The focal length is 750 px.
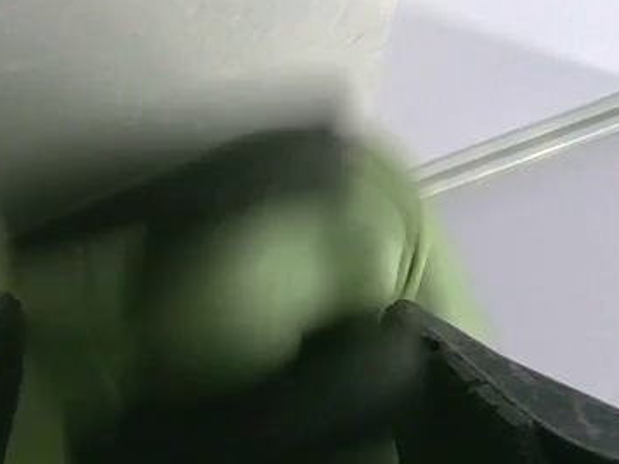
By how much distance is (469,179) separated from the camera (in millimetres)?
807

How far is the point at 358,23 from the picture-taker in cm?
47.3

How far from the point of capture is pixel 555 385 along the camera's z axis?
0.102 meters

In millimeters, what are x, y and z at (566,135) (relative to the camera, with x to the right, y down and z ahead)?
(262, -100, 816)

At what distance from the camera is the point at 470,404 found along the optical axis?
3.93 inches

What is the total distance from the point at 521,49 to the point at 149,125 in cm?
31.6

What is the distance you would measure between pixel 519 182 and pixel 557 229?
61 millimetres

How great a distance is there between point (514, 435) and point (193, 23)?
0.346 meters

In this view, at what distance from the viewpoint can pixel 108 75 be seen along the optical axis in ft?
1.307

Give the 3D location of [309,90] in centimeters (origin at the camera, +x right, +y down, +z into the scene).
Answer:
(-0.2, -9.8, 52.3)

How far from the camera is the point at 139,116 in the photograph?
0.452m

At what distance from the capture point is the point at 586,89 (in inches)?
30.37

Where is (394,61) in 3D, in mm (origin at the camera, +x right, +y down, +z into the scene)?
(58, -122, 545)

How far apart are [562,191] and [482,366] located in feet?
2.472

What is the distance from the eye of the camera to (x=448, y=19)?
52.1 centimetres

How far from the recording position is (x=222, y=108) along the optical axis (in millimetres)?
491
